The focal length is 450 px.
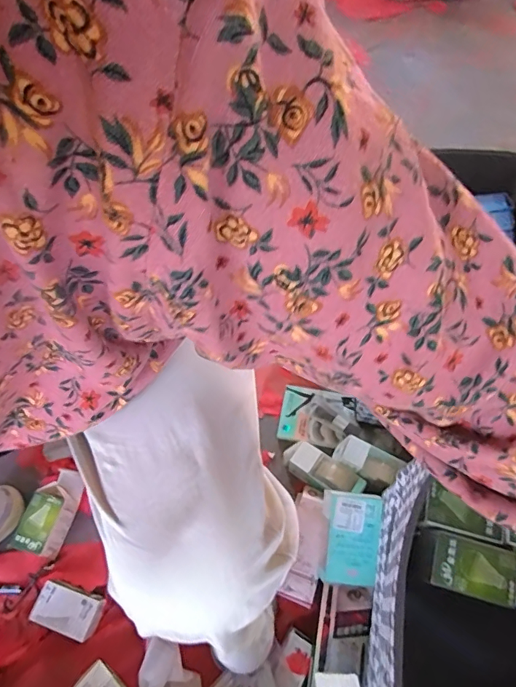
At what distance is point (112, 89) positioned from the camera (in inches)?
4.19

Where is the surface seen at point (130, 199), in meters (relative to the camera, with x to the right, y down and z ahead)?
(-0.036, -0.041, 0.127)

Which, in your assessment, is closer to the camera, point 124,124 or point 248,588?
point 124,124

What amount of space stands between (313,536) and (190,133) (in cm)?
60.8

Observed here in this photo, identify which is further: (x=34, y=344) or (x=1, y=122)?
(x=34, y=344)

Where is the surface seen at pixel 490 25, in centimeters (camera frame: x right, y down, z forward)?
(64.8, -88.9, 125.7)

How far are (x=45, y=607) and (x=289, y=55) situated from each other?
711 mm

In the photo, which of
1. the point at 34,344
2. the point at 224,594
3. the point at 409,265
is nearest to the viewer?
the point at 409,265

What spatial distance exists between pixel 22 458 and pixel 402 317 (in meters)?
0.756

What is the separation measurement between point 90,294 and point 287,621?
0.586 m

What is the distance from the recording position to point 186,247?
0.137 metres

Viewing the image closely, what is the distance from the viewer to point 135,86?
10.9 cm

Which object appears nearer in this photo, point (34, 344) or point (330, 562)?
point (34, 344)

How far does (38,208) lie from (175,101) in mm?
53

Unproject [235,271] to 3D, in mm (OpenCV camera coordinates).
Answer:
(-8, -27, 167)

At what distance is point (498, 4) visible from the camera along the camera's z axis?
1.269 metres

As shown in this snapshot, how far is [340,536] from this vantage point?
22.50 inches

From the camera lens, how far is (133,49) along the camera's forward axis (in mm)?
104

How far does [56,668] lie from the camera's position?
60.9 centimetres

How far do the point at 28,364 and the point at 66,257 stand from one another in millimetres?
97

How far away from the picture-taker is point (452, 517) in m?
0.458

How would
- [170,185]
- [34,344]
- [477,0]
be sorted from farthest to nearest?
1. [477,0]
2. [34,344]
3. [170,185]

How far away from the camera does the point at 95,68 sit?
0.339 feet
